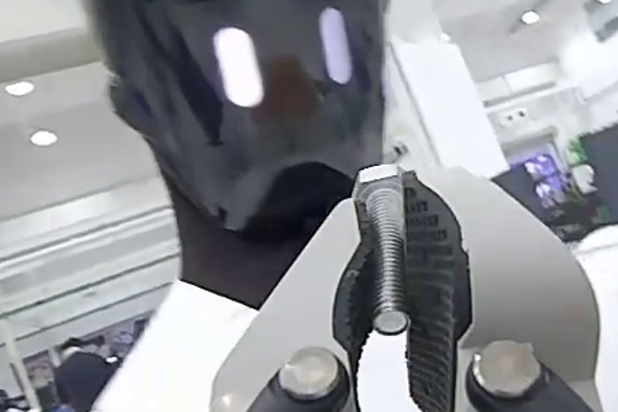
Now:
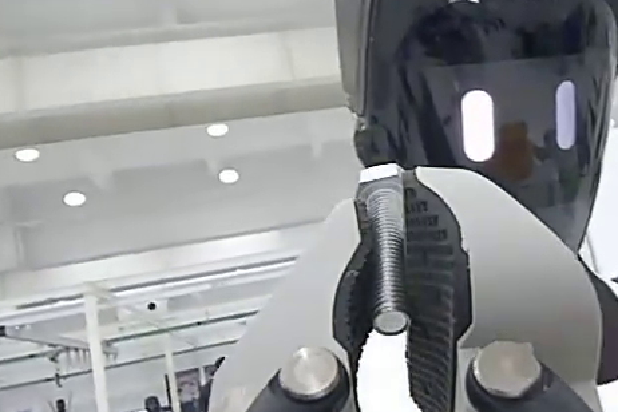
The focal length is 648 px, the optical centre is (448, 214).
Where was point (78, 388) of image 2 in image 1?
out of view
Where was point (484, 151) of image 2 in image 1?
[252, 94]
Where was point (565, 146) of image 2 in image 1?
[340, 78]
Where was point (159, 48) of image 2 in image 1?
out of view
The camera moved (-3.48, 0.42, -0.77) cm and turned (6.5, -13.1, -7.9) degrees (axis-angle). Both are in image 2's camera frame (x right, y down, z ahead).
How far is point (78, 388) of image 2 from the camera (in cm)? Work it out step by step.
Same point in image 1: out of view, so can't triangulate
Depth ≈ 636.5 cm
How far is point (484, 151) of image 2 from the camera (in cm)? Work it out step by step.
Same point in image 1: (252, 94)
Lens distortion: small
Corrected for the turn = (252, 94) rotated by (-6.5, 13.1, 7.9) degrees = (419, 158)
Parallax in x = 419 - 484 = -65 px
Pixels from centre = 419 - 448 = -29 px
Depth = (focal length * move right - pixels from centre * move ahead) / parallax = (648 * (-3.48) - (-29) * (-0.77)) / (-65) = (-2255.04 - 22.33) / (-65) = -2277.37 / (-65) = 35.0 cm
